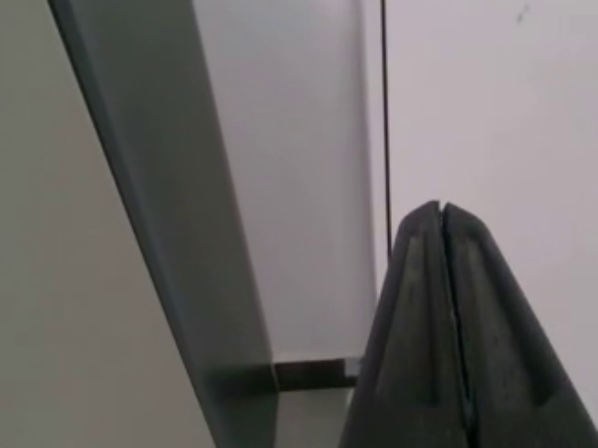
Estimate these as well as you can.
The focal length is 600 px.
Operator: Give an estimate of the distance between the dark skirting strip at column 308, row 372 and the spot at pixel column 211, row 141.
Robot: About 38.9cm
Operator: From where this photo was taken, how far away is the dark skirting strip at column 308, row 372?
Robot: About 83.4cm
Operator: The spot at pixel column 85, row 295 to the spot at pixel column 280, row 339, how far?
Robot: About 39.3cm
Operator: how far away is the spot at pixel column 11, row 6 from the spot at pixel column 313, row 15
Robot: About 28.4cm
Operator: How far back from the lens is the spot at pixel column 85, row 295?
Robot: About 44.2cm
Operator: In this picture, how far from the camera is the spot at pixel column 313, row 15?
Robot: About 55.1cm
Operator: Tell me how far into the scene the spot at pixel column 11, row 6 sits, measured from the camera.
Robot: About 32.8cm
